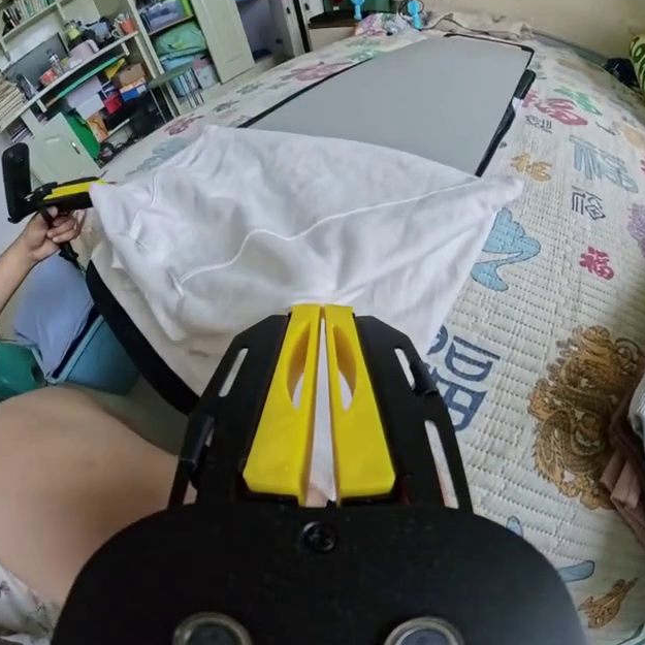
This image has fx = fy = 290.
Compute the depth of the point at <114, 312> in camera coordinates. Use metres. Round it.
Estimated at 0.42 metres.
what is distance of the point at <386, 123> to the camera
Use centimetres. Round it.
I'd estimate 49 centimetres.
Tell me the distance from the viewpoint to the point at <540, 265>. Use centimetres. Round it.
Roughly 31 centimetres from the viewpoint.
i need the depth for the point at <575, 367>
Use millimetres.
The camera is 243 millimetres from the point at <575, 367>.
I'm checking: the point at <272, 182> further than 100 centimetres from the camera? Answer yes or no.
no
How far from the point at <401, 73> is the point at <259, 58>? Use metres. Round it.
~3.16 metres
